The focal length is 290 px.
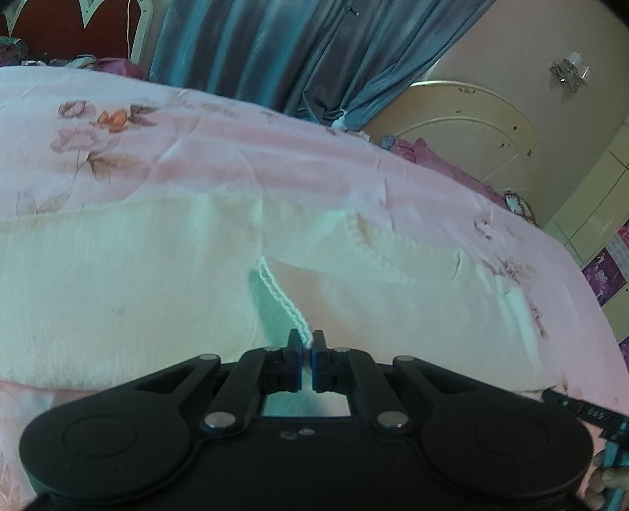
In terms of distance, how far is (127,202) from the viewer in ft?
0.604

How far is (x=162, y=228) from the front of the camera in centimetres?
18.5

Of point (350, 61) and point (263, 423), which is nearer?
point (263, 423)

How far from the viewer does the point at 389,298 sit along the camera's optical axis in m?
0.225

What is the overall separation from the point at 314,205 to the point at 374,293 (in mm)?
101

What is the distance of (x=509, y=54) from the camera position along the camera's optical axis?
104.7cm

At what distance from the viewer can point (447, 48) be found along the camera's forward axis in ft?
3.430

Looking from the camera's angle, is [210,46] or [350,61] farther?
[350,61]

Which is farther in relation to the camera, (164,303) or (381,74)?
(381,74)

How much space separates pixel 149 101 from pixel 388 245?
1.053 ft

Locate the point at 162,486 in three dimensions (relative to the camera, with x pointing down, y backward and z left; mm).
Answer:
(41, -38, 27)

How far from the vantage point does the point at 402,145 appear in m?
1.474

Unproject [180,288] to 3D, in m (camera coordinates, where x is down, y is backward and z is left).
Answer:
(0.013, -0.161, 0.075)

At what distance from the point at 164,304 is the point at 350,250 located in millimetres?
154

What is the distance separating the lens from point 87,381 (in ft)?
0.345

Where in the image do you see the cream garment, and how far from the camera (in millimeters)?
(157, 283), 158 millimeters

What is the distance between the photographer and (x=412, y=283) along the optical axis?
0.824 feet

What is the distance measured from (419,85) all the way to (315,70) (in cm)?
56.7
